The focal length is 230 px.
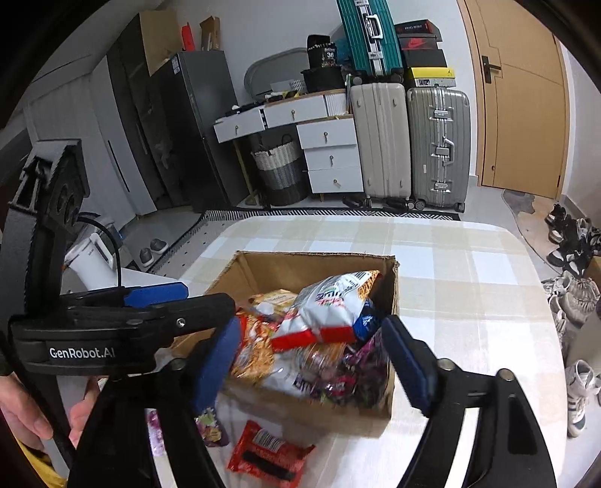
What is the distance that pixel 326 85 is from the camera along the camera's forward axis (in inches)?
43.53

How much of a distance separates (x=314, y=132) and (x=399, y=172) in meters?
0.59

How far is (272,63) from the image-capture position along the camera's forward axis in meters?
1.35

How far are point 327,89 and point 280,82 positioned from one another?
56.7cm

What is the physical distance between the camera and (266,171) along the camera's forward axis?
1.60 m

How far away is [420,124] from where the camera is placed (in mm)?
1028

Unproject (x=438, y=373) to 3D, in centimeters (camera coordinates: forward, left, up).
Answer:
(6.7, -4.7, -4.1)

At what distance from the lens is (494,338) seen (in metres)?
0.22

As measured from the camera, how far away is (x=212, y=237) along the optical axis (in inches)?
65.79

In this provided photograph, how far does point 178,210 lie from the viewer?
7.798ft

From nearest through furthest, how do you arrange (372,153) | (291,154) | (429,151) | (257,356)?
(257,356)
(429,151)
(372,153)
(291,154)

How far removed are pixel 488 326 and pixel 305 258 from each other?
0.26m

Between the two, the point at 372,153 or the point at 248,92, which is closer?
the point at 372,153

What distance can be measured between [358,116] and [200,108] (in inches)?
48.83

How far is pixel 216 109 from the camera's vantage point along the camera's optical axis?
1534 millimetres

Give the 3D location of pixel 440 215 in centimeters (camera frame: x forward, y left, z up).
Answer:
(129.7, -83.5, 28.6)

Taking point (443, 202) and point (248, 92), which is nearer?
point (443, 202)

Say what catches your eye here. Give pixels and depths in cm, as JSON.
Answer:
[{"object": "red bar", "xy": [268, 455], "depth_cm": 16.2}, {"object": "white bag", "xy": [334, 303], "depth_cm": 17.7}, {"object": "purple pouch", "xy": [210, 428], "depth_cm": 19.4}]
